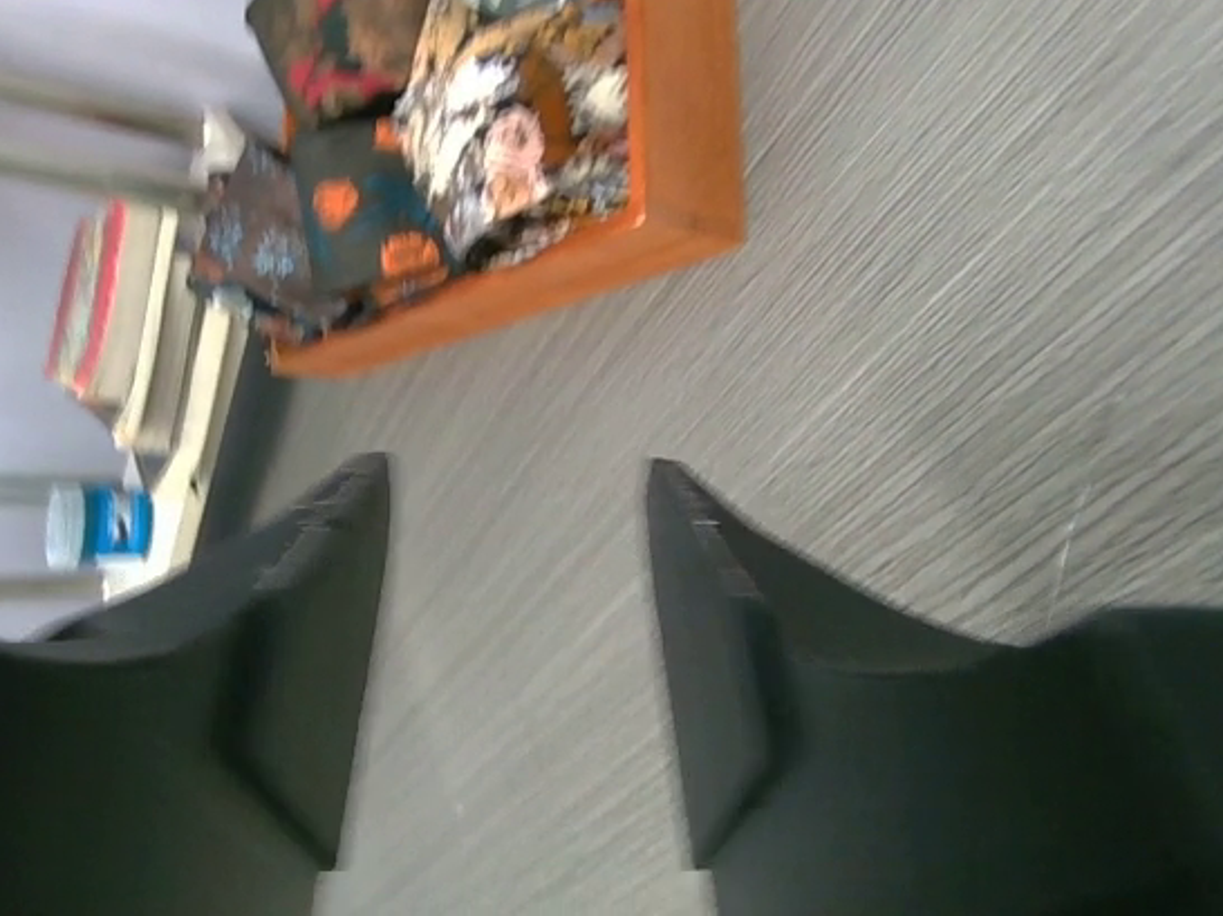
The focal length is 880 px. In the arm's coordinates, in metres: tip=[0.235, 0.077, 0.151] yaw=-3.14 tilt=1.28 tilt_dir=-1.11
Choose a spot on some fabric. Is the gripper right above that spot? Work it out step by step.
Fabric: pixel (337, 21)
Going straight down, the gripper lands at: (973, 497)
Offset right in the image ~ -0.204 m
Offset up in the image ~ 0.201 m
Image right, in the arm's axes = (cos(yaw), sin(yaw)) = (cos(-3.14), sin(-3.14)) = (-1.000, -0.002)
Image up, in the arm's axes = (-sin(yaw), cos(yaw)) = (0.002, -1.000)
Move = offset right * image right + offset up * image up = -0.204 * (-1.000, -0.002) + 0.201 * (0.002, -1.000) = (0.204, -0.201) m
New position = tip + move = (0.235, 0.077) + (0.204, -0.201) = (0.439, -0.124) m
Distance to move = sqrt(0.204**2 + (-0.201)**2) = 0.286 m
Lined up (within 0.02 m)? 0.286 >= 0.02, so no
